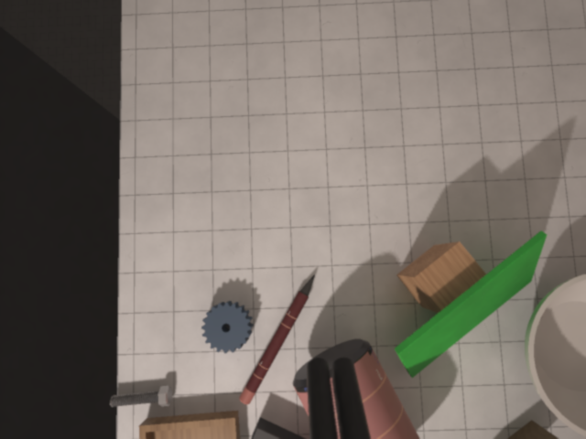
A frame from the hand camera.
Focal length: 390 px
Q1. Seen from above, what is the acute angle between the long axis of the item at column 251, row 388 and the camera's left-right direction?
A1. 60°.

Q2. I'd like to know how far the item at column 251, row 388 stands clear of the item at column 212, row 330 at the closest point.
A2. 19mm.

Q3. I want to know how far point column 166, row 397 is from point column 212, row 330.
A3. 73mm.

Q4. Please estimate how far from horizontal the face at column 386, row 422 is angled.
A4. 30°.

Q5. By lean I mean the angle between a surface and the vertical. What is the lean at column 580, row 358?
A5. 90°.

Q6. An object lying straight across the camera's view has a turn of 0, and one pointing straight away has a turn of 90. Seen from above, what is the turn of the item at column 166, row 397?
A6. 6°.

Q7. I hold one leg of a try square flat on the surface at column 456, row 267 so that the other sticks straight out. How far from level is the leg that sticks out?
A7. 90°.

